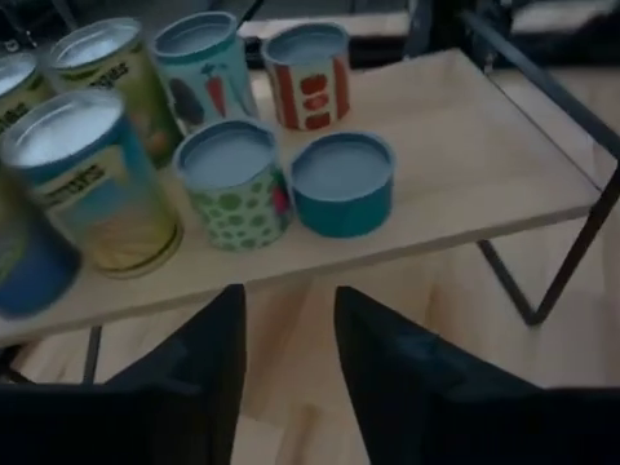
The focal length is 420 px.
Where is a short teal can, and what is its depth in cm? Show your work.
Location: (344, 163)
Edge pixels: (292, 184), (393, 184)
Size in pixels = 393 - 292 = 101 px
Real size ≈ 5.9 cm
Distance = focal length · real size / size in pixels = 420 · 5.9 / 101 = 24.5 cm
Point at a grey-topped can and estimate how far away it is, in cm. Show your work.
Location: (226, 167)
Edge pixels: (210, 126), (268, 243)
Size in pixels = √((268 - 210)² + (243 - 126)²) = 131 px
Real size ≈ 8.2 cm
Distance = focal length · real size / size in pixels = 420 · 8.2 / 131 = 26.3 cm
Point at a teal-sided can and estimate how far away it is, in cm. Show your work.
Location: (198, 45)
Edge pixels: (163, 78), (244, 62)
Size in pixels = √((244 - 163)² + (78 - 62)²) = 83 px
Real size ≈ 5.9 cm
Distance = focal length · real size / size in pixels = 420 · 5.9 / 83 = 29.9 cm
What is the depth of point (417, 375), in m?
0.064
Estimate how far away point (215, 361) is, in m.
0.065
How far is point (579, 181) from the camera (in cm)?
24.6
